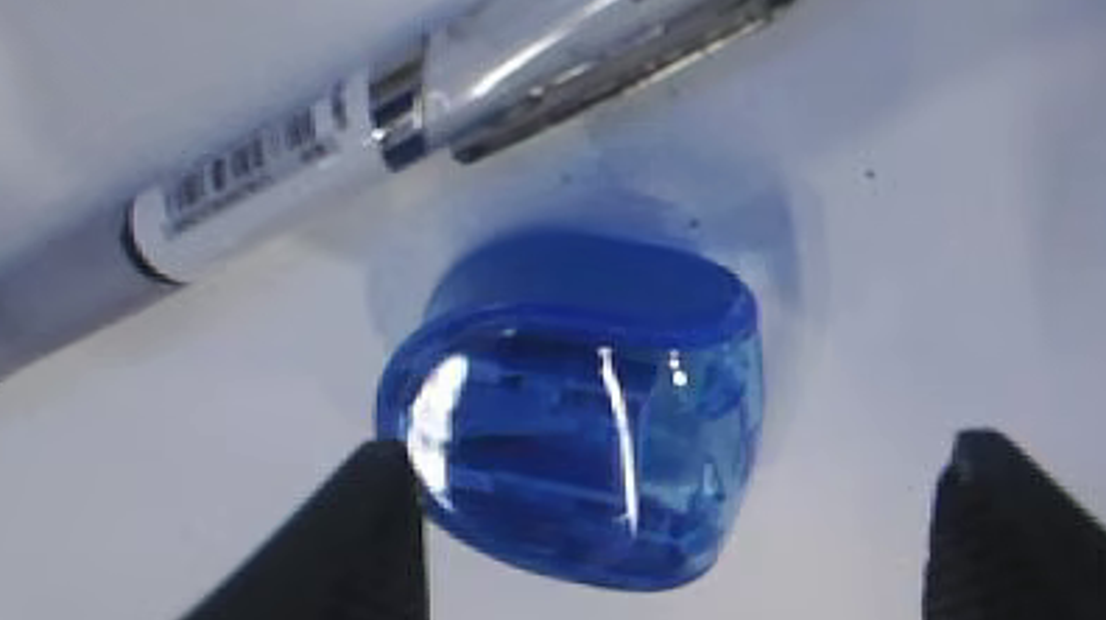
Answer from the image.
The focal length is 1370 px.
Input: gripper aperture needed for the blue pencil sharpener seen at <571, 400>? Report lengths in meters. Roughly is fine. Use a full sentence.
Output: The true width of the blue pencil sharpener seen at <571, 400> is 0.04 meters.
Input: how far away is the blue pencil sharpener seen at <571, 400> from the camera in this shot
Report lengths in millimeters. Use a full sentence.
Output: From the lens, the blue pencil sharpener seen at <571, 400> is about 143 millimeters away.
